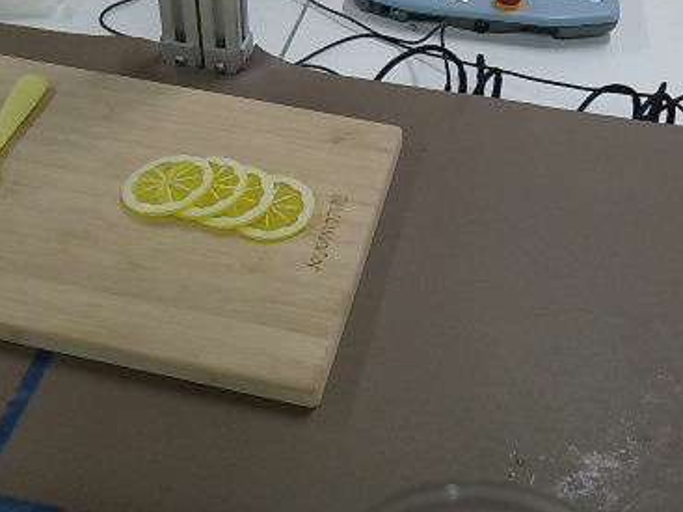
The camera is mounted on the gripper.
Operator: Which is the closer of the two, point (590, 216) or point (133, 291)?
Robot: Point (133, 291) is closest.
Operator: Tell which is farther away: point (382, 116) or point (198, 274).
Robot: Point (382, 116) is the more distant one.
Operator: Estimate the distance between the camera and point (213, 423).
Robot: Depth: 0.471 metres.
